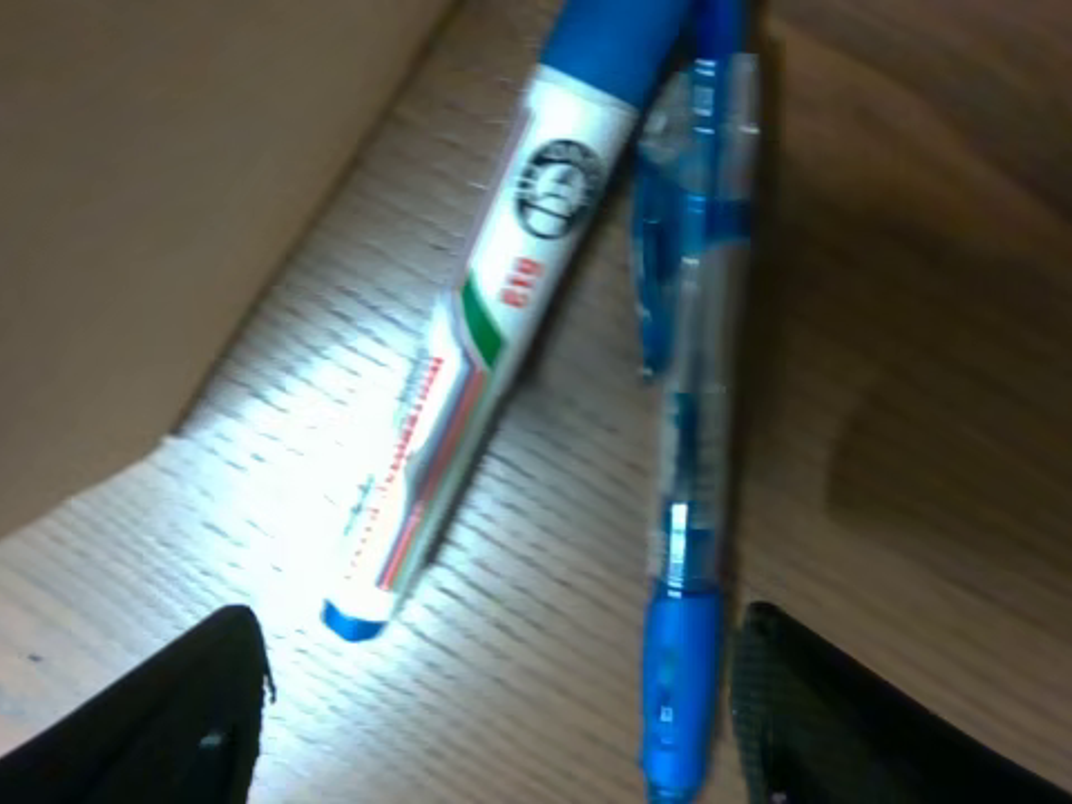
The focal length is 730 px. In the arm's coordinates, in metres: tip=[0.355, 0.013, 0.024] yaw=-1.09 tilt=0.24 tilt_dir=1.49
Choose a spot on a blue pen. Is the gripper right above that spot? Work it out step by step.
Blue pen: pixel (691, 211)
Spot straight below the gripper: (534, 541)
Offset right in the picture ≈ 0.022 m
Offset up in the picture ≈ 0.057 m
Picture right, in the arm's axes = (cos(yaw), sin(yaw)) = (cos(-1.09), sin(-1.09)) = (0.462, -0.887)
Picture up, in the arm's axes = (-sin(yaw), cos(yaw)) = (0.887, 0.462)
Move = offset right · picture right + offset up · picture up = 0.022 · (0.462, -0.887) + 0.057 · (0.887, 0.462) = (0.061, 0.007) m
Target = tip + move = (0.355, 0.013) + (0.061, 0.007) = (0.416, 0.020) m
Distance to move = √(0.061² + 0.007²) = 0.061 m
Lined up (within 0.02 m)? 0.061 ≥ 0.02, so no
